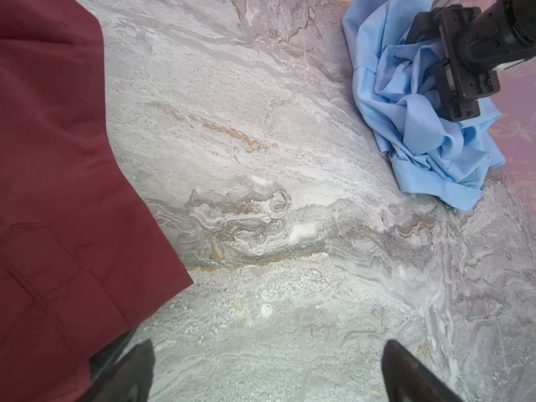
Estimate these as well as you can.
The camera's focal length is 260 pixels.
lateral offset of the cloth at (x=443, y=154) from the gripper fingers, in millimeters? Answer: right: 234
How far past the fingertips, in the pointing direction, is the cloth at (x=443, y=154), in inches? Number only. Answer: 10.5
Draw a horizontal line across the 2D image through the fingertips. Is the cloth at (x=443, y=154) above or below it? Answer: above
